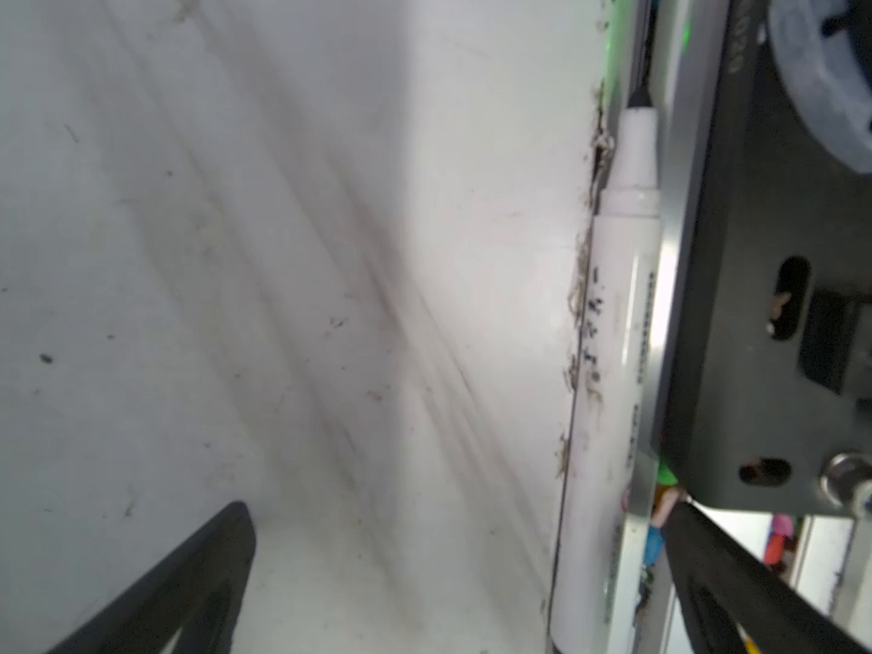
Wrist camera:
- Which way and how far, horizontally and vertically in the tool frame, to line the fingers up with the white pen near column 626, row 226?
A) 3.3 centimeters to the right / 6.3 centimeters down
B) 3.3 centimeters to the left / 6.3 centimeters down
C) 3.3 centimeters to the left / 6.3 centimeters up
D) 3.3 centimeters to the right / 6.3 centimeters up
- D
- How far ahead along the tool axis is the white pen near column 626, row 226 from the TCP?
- 1.6 centimeters
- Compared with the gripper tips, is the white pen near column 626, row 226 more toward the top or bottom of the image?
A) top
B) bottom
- A
